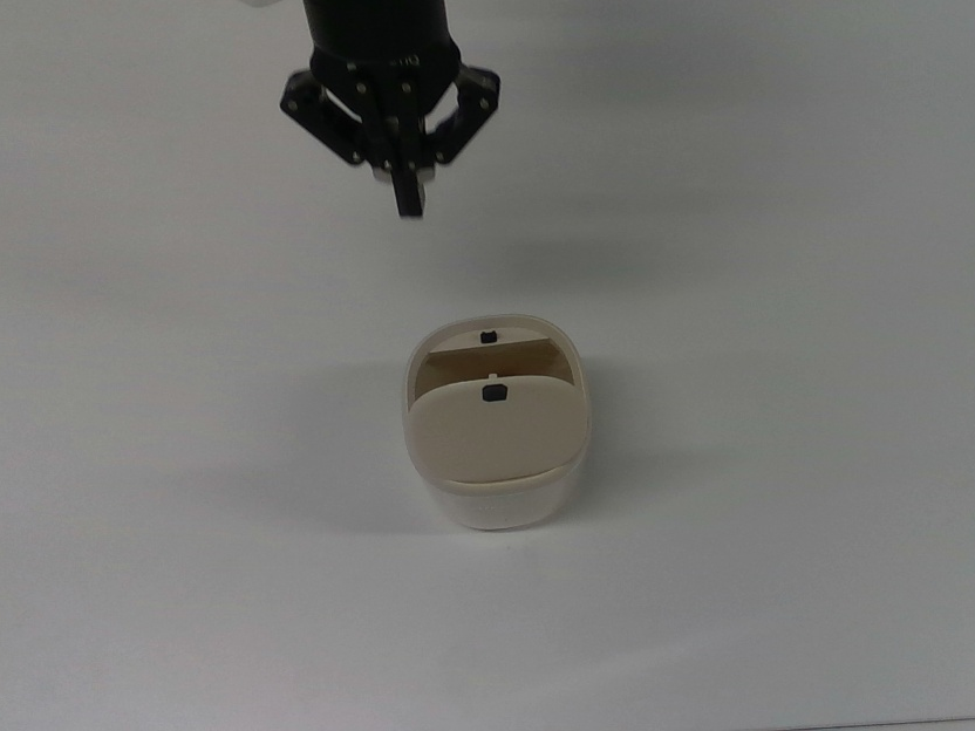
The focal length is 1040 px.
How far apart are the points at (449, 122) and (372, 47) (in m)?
0.094
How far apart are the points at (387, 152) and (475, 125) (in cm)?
5.8
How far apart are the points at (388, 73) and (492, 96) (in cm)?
6.0
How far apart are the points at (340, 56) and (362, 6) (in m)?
0.036
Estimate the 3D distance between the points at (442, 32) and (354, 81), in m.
0.058
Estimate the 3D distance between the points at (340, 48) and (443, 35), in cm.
5.7
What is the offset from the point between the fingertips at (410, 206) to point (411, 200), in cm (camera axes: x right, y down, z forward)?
0.4, -0.2, -1.7
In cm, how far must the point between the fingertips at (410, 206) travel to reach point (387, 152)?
5.3
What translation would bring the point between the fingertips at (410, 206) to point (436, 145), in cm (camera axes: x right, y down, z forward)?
2.3, -3.2, -4.8
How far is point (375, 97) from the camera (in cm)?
59.5
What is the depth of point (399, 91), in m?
0.585
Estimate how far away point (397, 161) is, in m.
0.640
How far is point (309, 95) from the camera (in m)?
0.605
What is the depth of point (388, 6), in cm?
53.1
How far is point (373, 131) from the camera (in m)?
0.608
